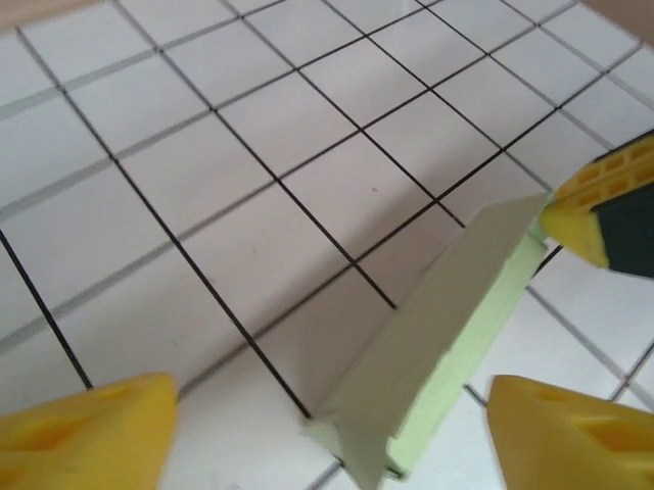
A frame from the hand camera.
1. Depth-wise, the spot at (29, 88) or the spot at (500, 346): which comes first?
the spot at (500, 346)
2. Length of the straight line joining the spot at (326, 369) and the spot at (29, 88)?
369 mm
3. depth of the spot at (326, 369)
284 mm
4. the spot at (139, 204) further from lens than the spot at (454, 373)
(yes/no)
yes
5. In this picture, how far from the camera is the spot at (267, 133)?
374 mm
